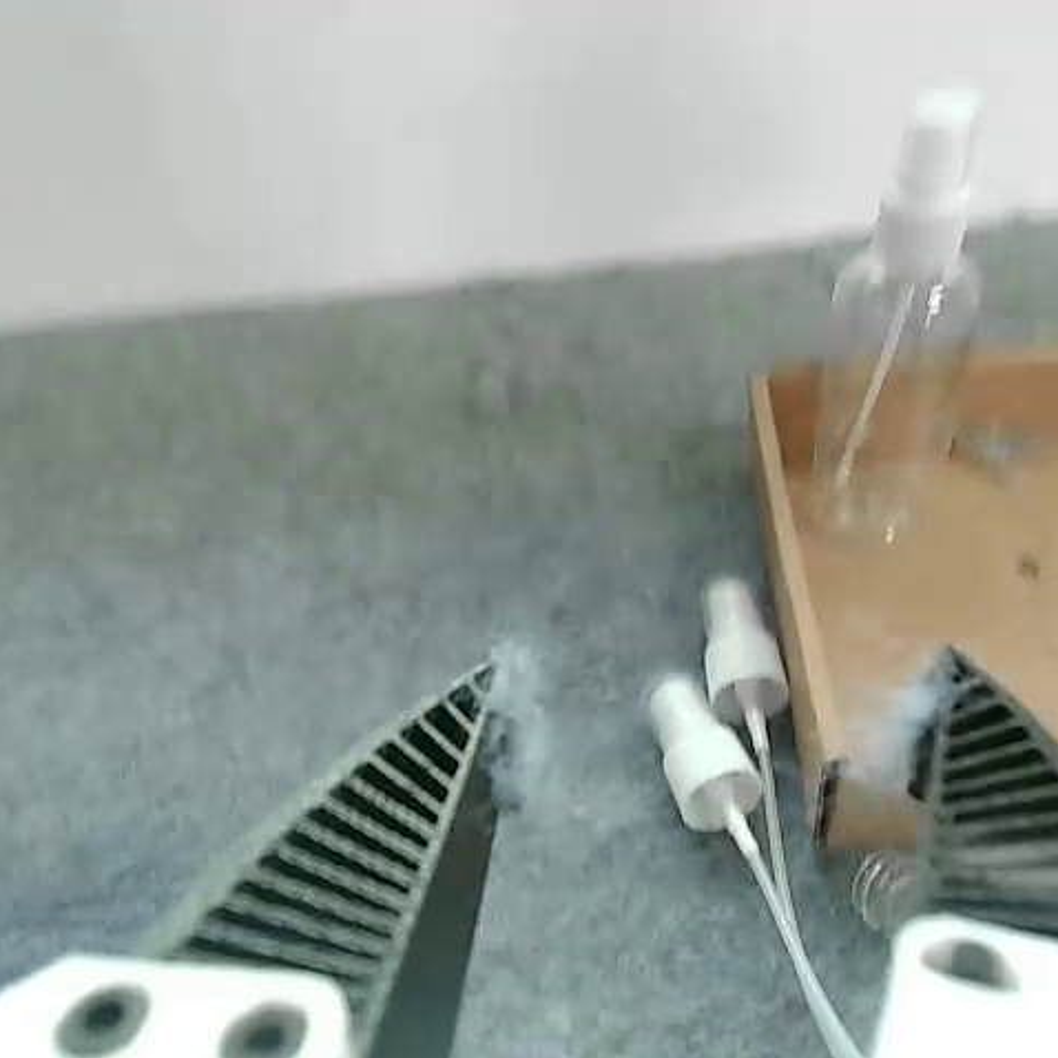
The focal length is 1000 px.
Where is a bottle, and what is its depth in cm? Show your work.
Location: (908, 293)
Opposite edges: (832, 298), (974, 324)
Size in the image = √((974 - 832)² + (324 - 298)²) = 144 px
Actual size ≈ 4.0 cm
Distance from the camera = focal length × actual size / size in the image = 1000 × 4.0 / 144 = 27.8 cm
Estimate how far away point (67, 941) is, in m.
0.263
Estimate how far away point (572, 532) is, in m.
0.348
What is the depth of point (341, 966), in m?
0.085
